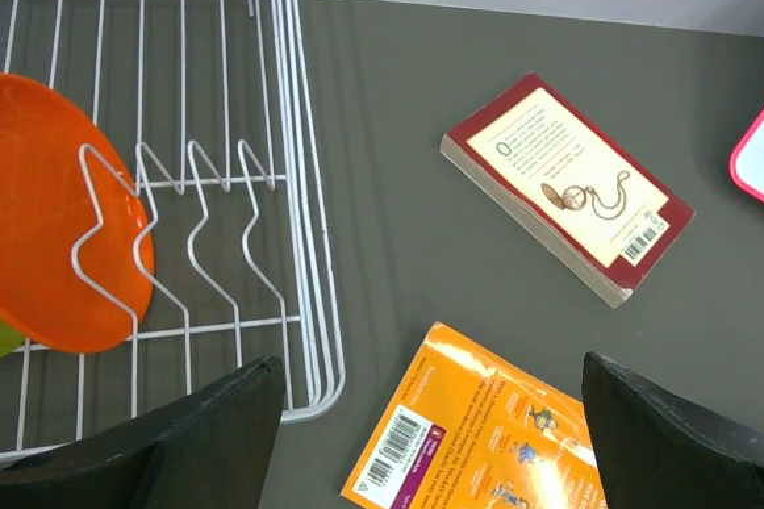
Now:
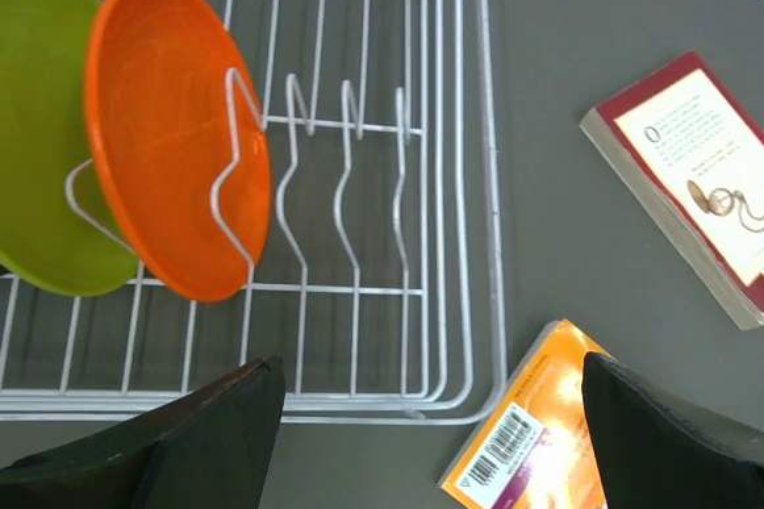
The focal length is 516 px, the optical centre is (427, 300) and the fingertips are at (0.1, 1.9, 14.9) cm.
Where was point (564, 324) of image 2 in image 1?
[439, 326]
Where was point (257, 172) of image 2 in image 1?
[130, 235]
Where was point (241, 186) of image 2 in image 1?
[114, 249]
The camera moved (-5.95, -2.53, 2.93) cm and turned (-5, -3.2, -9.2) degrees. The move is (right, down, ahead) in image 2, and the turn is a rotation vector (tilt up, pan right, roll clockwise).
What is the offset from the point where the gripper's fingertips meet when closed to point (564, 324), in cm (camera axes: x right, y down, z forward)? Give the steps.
Same point in image 1: (439, 326)
Lens distortion: small
With the camera's turn undone = (439, 326) rotated by (5, 3.2, 9.2) degrees = (467, 285)
Shift in x = 467 - 564 = -97 px
Pixels from centre = 467 - 427 = 40 px
Depth = (focal length · move right - pixels from centre · move ahead) / shift = (516 · (-5.95) - 40 · 2.93) / (-97) = (-3070.2 - 117.2) / (-97) = -3187.4 / (-97) = 32.9 cm
Right of the camera = (x - centre x) · depth / focal length = (564 - 427) · 32.9 / 516 = 8.7 cm
Down from the camera = (y - centre y) · depth / focal length = (324 - 300) · 32.9 / 516 = 1.5 cm
Offset = (right, down, depth) - fingertips = (8.7, 1.5, 32.9) - (0.1, 1.9, 14.9) = (8.6, -0.4, 18.0) cm
Would closing now pinch that exact spot? no
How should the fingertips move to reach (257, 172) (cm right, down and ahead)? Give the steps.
Same point in image 1: (130, 235)
Lens distortion: small
With the camera's turn undone = (130, 235) rotated by (5, 3.2, 9.2) degrees = (179, 147)
Shift in x = 179 - 257 = -78 px
Pixels from centre = 179 - 427 = -248 px
Depth = (focal length · move right - pixels from centre · move ahead) / shift = (516 · (-5.95) - (-248) · 2.93) / (-78) = (-3070.2 - (-726.64)) / (-78) = -2343.56 / (-78) = 30.0 cm
Right of the camera = (x - centre x) · depth / focal length = (257 - 427) · 30.0 / 516 = -9.9 cm
Down from the camera = (y - centre y) · depth / focal length = (172 - 300) · 30.0 / 516 = -7.4 cm
Offset = (right, down, depth) - fingertips = (-9.9, -7.4, 30.0) - (0.1, 1.9, 14.9) = (-10.0, -9.3, 15.1) cm
Would closing now pinch that exact spot? no
